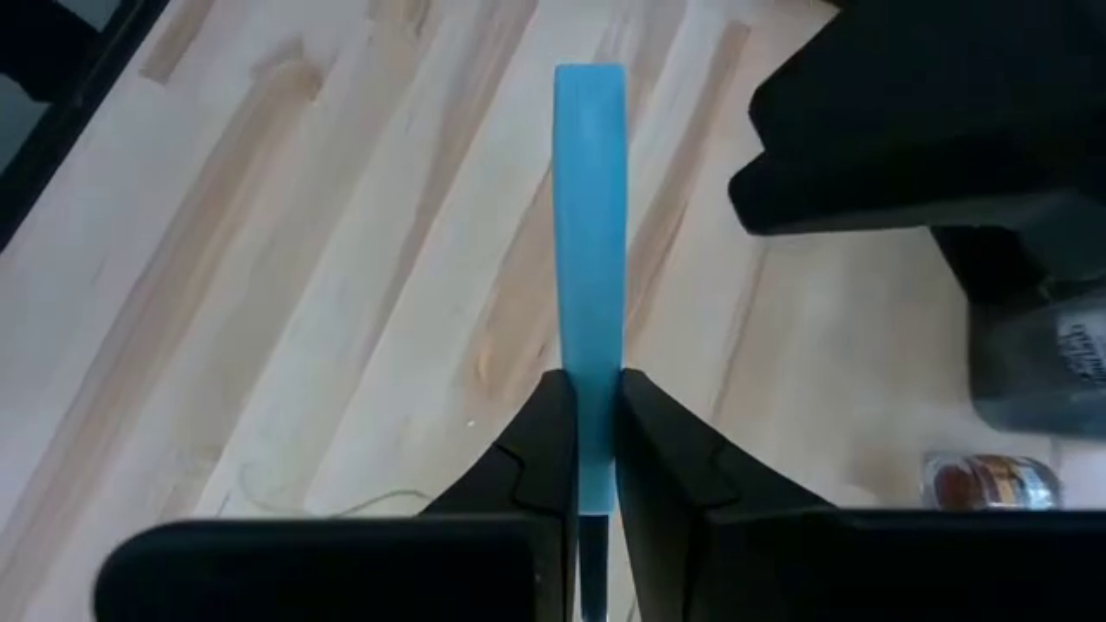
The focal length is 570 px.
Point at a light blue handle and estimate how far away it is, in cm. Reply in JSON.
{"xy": [590, 97], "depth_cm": 10.2}
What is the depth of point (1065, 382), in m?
0.292
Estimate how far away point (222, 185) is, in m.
0.301
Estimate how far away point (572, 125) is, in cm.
10.3
